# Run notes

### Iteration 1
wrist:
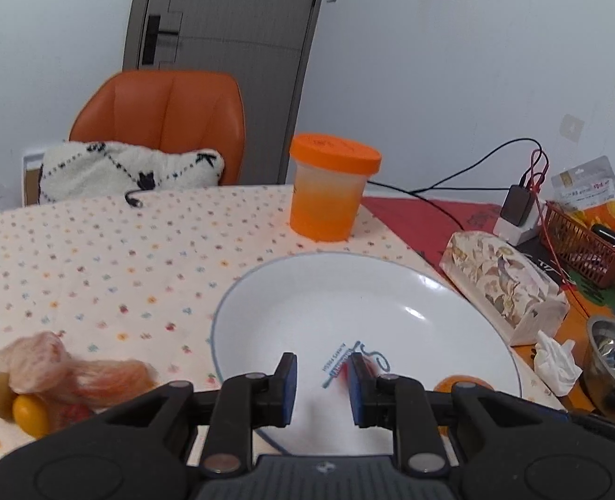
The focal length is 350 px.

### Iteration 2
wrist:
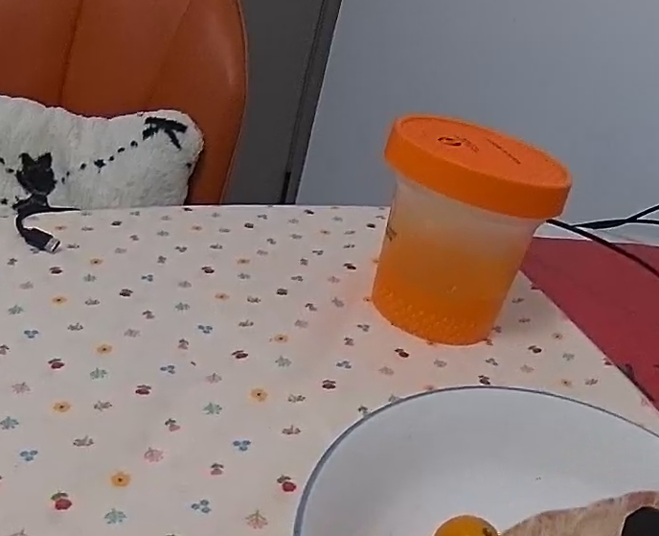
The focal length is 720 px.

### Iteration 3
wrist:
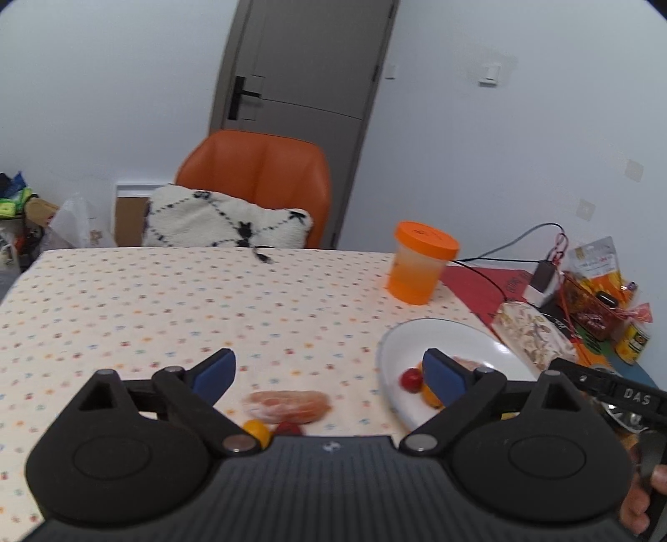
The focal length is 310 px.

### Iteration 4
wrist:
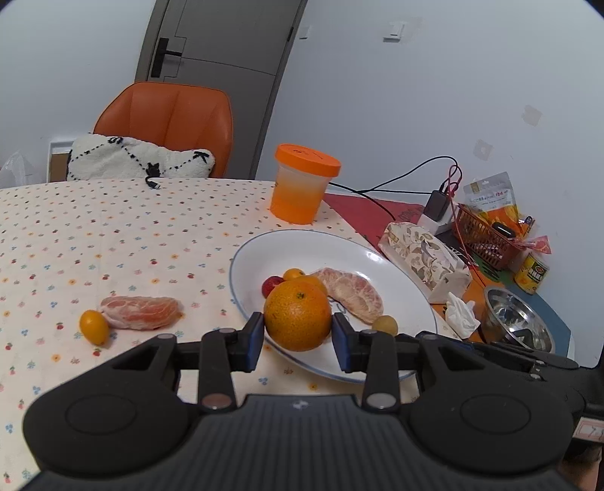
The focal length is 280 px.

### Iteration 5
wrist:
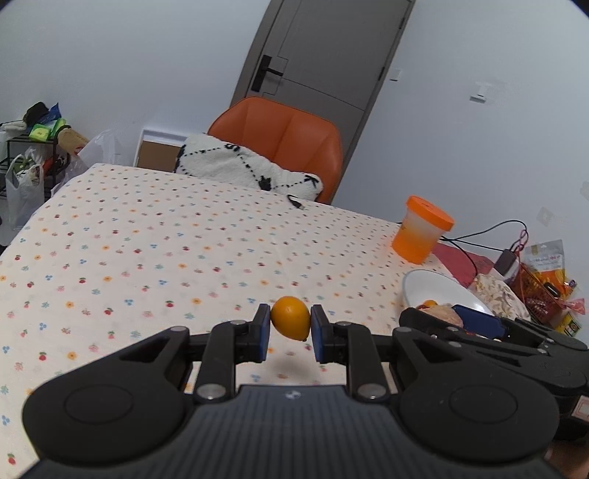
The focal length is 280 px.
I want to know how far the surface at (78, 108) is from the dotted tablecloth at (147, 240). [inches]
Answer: 65.2 inches.
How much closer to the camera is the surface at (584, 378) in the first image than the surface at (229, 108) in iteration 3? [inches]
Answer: 43.9 inches.
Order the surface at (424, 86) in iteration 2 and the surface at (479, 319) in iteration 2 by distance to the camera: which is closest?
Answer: The surface at (479, 319) in iteration 2.
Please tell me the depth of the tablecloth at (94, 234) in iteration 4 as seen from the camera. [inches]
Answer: 10.6 inches.
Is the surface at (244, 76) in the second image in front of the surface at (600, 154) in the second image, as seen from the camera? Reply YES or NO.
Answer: YES.
